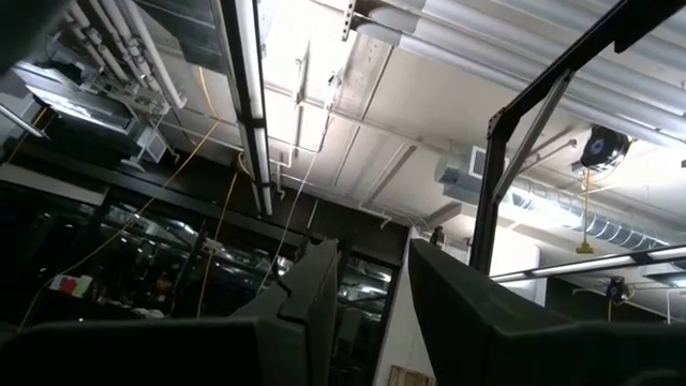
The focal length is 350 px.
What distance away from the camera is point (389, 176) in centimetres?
404.1

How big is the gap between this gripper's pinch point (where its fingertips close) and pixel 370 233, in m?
5.085

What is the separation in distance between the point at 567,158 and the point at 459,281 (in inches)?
136.46

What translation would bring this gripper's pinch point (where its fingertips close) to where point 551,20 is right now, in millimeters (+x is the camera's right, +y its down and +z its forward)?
(834, -737, 1295)

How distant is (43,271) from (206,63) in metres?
3.727

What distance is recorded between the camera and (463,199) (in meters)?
3.322

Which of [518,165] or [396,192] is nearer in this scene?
[518,165]

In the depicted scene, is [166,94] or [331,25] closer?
[331,25]

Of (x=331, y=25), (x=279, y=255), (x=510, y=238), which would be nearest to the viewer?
(x=331, y=25)

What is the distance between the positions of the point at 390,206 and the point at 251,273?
2096 millimetres

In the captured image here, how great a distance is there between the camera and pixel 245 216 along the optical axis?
489.7 cm

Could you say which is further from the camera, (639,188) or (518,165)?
(639,188)

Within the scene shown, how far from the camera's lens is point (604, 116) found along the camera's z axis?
1798 mm

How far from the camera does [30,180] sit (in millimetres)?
4496

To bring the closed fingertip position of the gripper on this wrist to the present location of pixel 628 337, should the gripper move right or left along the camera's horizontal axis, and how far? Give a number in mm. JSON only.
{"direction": "right", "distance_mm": 19}

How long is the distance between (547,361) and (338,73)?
2909 millimetres

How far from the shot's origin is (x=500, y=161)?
820 millimetres

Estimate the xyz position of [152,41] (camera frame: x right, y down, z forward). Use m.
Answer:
(-1.676, -1.351, 2.994)

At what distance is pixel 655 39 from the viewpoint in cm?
140.2

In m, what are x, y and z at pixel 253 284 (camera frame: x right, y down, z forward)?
(-1.210, 1.164, 4.577)

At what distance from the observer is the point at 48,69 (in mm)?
3251

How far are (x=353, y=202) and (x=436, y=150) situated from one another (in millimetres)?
1894

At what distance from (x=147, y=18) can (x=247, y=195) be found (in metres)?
2.673

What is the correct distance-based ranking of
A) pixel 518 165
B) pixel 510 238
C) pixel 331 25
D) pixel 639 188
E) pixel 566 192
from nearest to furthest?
pixel 518 165, pixel 331 25, pixel 639 188, pixel 566 192, pixel 510 238

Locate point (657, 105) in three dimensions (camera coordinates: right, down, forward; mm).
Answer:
(1542, -448, 1695)

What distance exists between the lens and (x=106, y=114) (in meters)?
3.832

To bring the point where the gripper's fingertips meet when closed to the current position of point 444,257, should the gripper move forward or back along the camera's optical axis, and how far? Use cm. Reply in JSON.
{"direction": "back", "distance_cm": 1.9}
